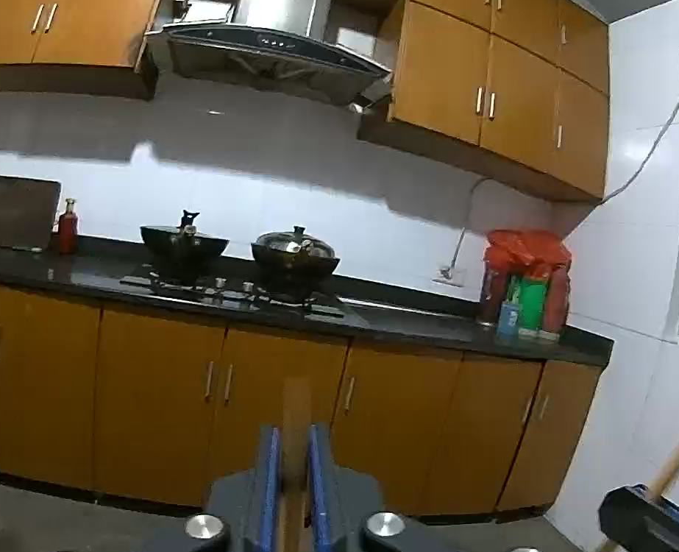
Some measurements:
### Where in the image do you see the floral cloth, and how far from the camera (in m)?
not in this picture

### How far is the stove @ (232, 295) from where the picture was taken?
1.44 m

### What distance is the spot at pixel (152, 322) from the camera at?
1.26 m

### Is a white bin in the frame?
no

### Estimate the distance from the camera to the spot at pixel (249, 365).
1.35 m

